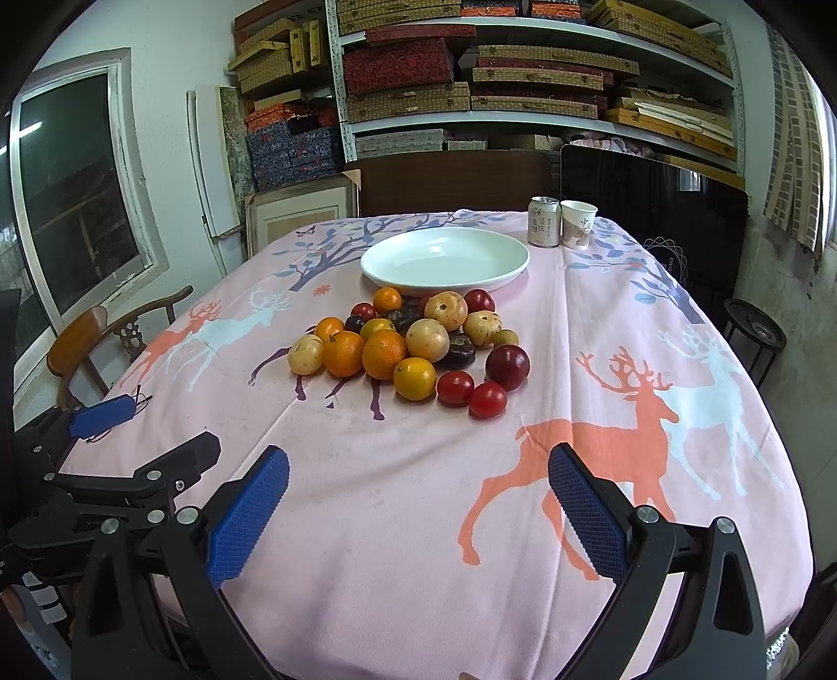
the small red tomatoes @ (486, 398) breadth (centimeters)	3.2
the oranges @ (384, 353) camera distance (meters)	0.286
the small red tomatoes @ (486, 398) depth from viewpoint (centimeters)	25.3
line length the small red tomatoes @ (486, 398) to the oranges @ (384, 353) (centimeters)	9.8
